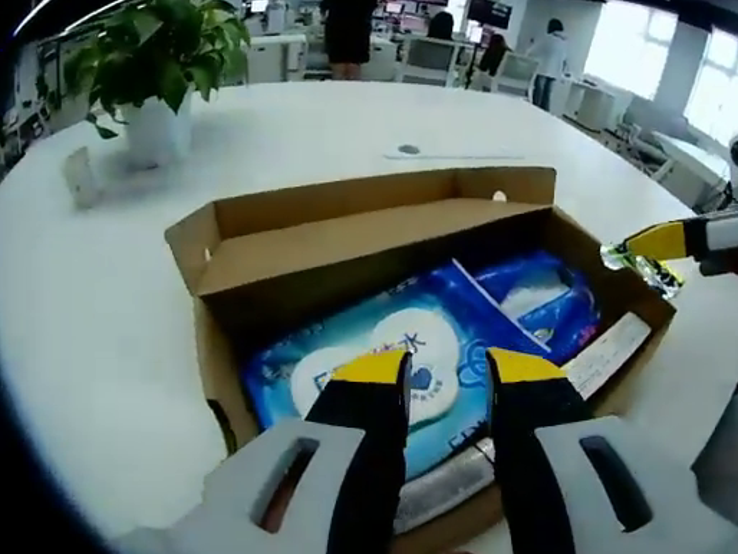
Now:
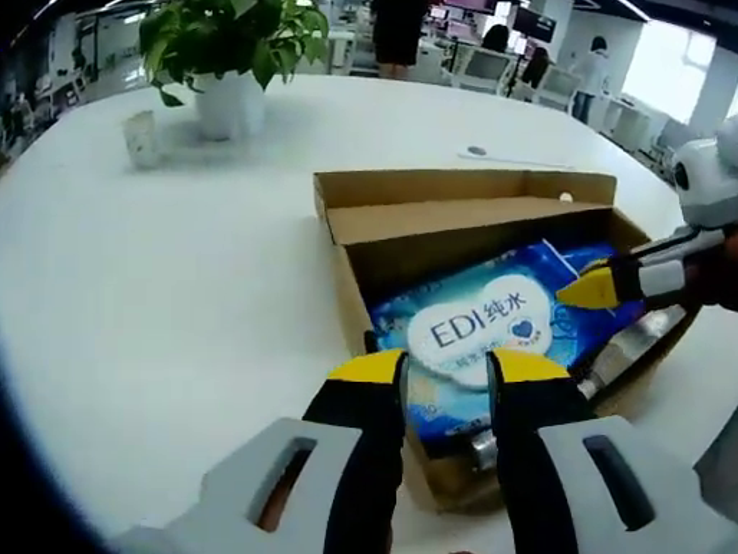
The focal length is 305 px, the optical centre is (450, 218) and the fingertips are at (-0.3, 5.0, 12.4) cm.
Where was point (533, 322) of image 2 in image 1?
[433, 370]
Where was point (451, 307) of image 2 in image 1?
[338, 352]
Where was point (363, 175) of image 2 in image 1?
[266, 197]
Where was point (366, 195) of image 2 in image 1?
[268, 219]
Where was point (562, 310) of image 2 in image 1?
[478, 349]
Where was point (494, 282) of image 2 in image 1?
[390, 318]
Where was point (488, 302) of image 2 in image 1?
[379, 345]
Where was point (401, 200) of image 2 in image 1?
[309, 219]
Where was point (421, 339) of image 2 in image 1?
[304, 391]
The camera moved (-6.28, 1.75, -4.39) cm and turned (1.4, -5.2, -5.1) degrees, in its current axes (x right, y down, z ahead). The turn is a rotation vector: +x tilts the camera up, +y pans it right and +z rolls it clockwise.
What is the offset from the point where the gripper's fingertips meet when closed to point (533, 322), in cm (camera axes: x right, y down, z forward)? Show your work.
Same point in image 1: (433, 370)
Lens distortion: too large to triangulate
Depth by eye ~ 20.6 cm
Right of the camera ~ 6.0 cm
Down from the camera ~ 7.6 cm
From the fingertips = (right, down, depth) - fingertips = (6.0, 7.6, 20.6) - (-0.3, 5.0, 12.4) = (6.3, 2.6, 8.2) cm
If I closed now, would that point be between the fingertips? no
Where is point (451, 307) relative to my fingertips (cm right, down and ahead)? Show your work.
Same point in image 1: (338, 352)
Lens distortion: too large to triangulate
Depth by eye ~ 21.0 cm
Right of the camera ~ 0.1 cm
Down from the camera ~ 6.4 cm
From the fingertips = (right, down, depth) - fingertips = (0.1, 6.4, 21.0) - (-0.3, 5.0, 12.4) = (0.4, 1.4, 8.6) cm
If I closed now, would that point be between the fingertips? no
